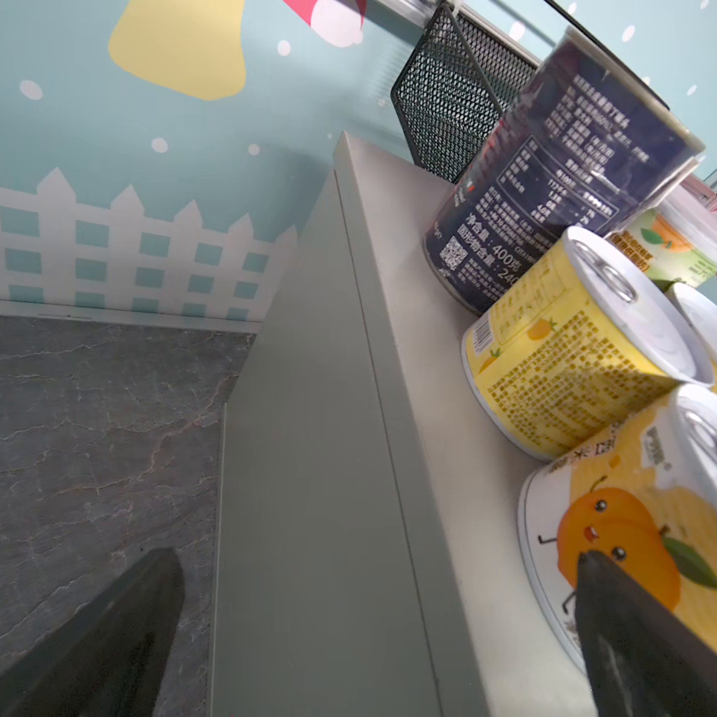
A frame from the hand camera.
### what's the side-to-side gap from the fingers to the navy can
8.5cm right.

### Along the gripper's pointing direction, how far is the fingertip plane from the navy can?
About 10.9cm.

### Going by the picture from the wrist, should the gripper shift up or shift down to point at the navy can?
Up.

